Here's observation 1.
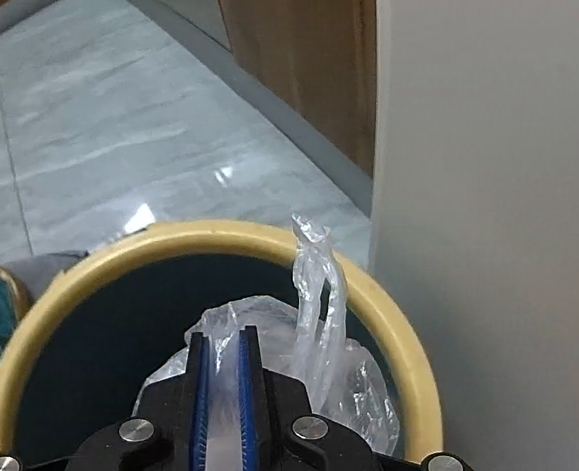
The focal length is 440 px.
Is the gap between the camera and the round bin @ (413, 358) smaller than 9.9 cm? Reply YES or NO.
NO

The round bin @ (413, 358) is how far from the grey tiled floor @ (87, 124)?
77.5 cm

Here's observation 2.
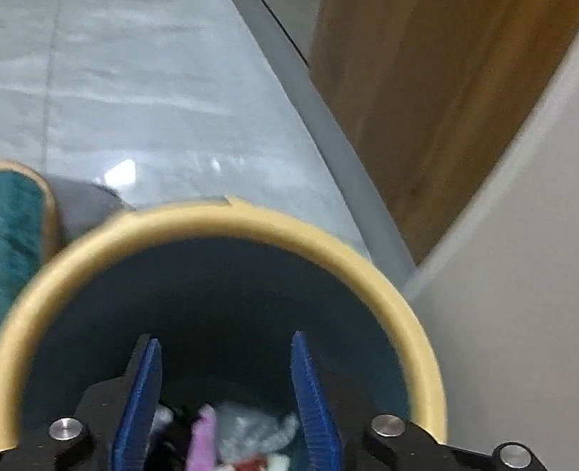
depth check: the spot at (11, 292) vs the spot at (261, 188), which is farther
the spot at (261, 188)

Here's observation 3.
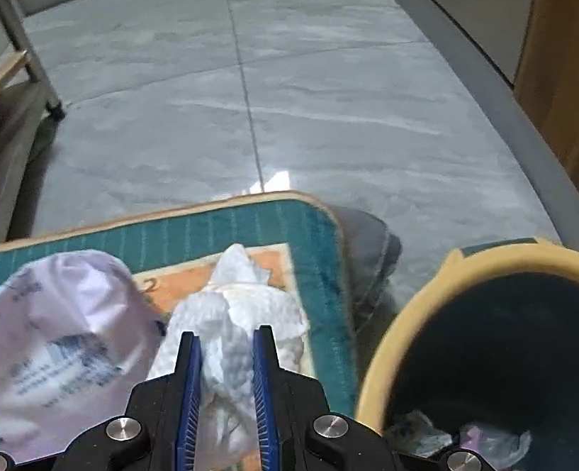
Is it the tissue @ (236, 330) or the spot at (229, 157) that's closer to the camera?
the tissue @ (236, 330)

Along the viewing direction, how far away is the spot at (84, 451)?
6.5 cm

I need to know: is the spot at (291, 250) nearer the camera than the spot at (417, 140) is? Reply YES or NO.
YES

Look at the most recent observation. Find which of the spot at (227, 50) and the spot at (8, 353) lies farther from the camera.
the spot at (227, 50)

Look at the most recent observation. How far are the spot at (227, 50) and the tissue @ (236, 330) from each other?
92.9 cm

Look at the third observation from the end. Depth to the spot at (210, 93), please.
76.5 cm

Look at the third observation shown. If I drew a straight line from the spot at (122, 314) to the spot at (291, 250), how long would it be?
16.8 cm

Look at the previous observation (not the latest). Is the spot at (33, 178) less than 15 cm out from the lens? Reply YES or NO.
NO

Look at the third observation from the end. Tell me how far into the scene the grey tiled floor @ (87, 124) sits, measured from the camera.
76.9 cm

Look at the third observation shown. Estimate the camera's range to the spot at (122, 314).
17.2 cm

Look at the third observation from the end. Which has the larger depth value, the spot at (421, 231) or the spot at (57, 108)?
the spot at (57, 108)

